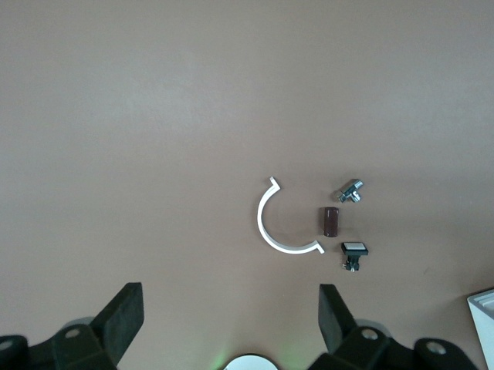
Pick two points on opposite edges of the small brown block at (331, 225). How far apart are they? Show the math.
Actual size ≈ 6.5 cm
Edges: (331, 206), (331, 237)
Size in the image = 237 − 206 = 31 px
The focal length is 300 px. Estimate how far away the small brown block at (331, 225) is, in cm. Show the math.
Distance = focal length × actual size ÷ size in the image = 300 × 6.5 ÷ 31 = 62.9 cm
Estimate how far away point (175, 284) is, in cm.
70.5
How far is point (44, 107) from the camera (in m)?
0.64
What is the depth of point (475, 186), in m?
0.63
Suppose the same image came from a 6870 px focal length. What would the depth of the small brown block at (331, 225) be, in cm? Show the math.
Distance = focal length × actual size ÷ size in the image = 6870 × 6.5 ÷ 31 = 1440.5 cm
